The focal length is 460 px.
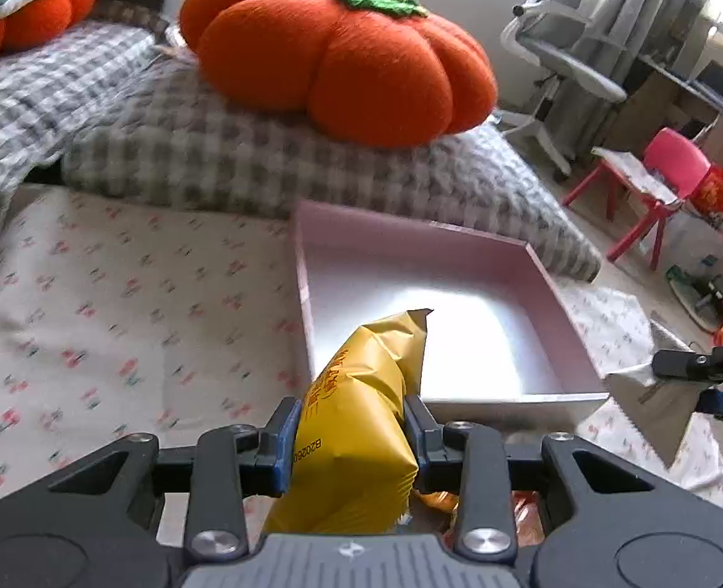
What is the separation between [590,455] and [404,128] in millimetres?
380

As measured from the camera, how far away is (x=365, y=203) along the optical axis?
1.482 ft

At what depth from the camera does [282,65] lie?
1.217 feet

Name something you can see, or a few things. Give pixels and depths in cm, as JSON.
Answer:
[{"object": "shallow pink cardboard box", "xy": [415, 251], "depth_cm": 45.1}, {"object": "puffy yellow foil snack bag", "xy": [354, 437], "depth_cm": 10.9}]

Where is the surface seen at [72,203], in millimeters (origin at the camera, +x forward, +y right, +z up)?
(347, -257, 82)

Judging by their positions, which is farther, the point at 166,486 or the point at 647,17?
the point at 647,17

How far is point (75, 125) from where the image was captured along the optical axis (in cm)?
40.0

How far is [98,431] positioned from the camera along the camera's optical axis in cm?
23.7

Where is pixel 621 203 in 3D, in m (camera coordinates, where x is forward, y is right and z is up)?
(1.807, 1.172, 0.406)

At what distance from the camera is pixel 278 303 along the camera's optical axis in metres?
0.360

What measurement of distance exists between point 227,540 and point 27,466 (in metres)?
0.233

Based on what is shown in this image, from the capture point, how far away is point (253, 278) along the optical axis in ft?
1.213

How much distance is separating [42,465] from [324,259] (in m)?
0.287

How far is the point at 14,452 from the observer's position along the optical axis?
20.3cm

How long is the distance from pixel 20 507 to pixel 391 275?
38.7cm

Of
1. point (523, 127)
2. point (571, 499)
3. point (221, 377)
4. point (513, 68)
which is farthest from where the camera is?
point (513, 68)

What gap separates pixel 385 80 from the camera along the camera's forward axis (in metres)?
0.380

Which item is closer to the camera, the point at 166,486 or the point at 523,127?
the point at 166,486
